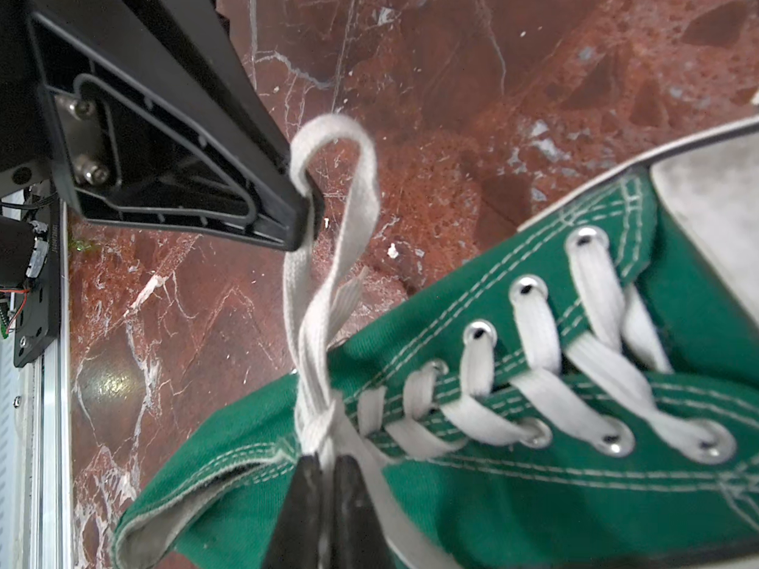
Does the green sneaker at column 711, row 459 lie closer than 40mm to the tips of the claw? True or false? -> False.
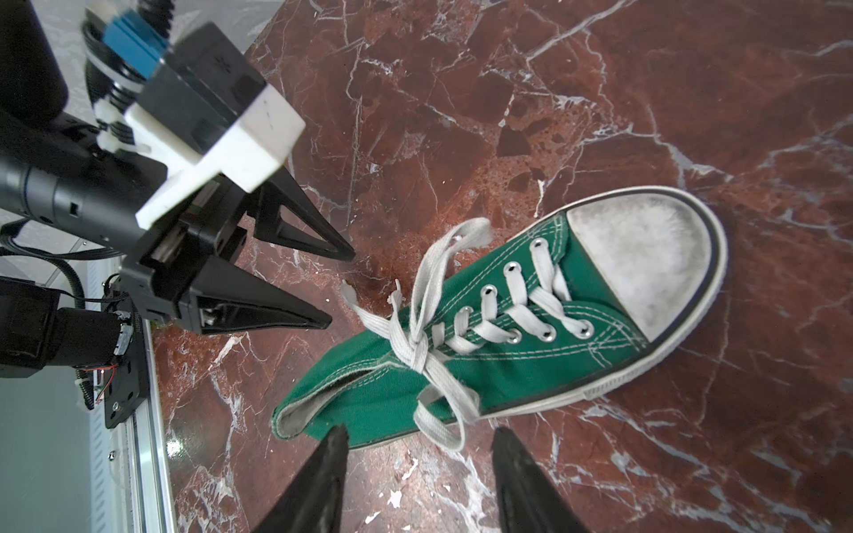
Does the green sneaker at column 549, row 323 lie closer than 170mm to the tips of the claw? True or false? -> True.
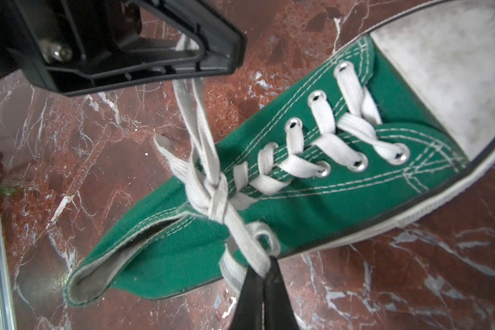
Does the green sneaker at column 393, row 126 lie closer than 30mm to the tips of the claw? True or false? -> False.
